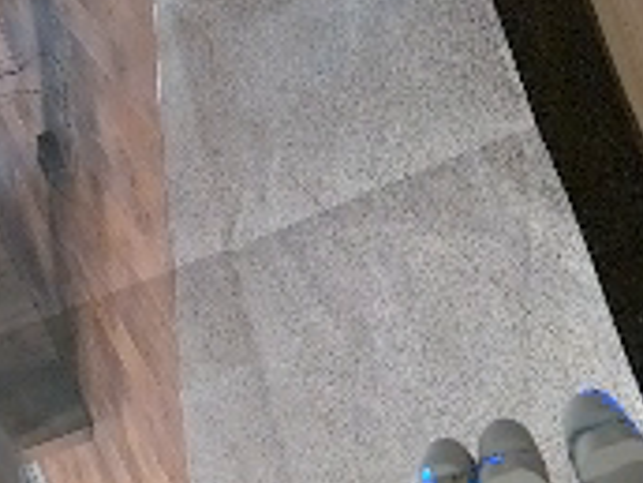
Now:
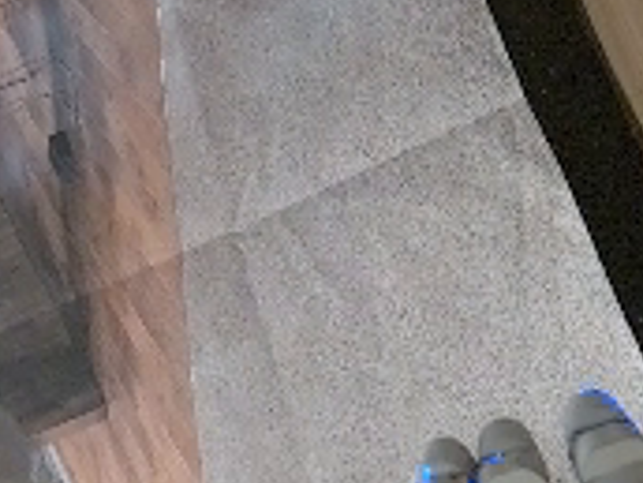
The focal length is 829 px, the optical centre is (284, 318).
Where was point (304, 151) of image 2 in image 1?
[305, 169]
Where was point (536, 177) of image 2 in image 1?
[545, 212]
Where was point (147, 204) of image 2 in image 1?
[139, 215]
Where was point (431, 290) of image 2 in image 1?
[433, 325]
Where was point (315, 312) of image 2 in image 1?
[312, 341]
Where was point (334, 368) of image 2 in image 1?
[329, 401]
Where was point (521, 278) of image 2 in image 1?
[526, 319]
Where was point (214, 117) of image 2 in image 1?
[211, 127]
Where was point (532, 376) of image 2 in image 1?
[534, 422]
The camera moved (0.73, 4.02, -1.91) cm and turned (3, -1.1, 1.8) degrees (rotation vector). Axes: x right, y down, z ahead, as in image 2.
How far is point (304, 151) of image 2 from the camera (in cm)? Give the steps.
In image 1: (305, 169)
Lens distortion: small, but non-square pixels can throw off triangulation
Depth by eye ~ 53.4 cm
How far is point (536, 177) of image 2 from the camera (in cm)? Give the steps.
In image 1: (545, 212)
Lens distortion: small, but non-square pixels can throw off triangulation
Depth by eye ~ 48.3 cm
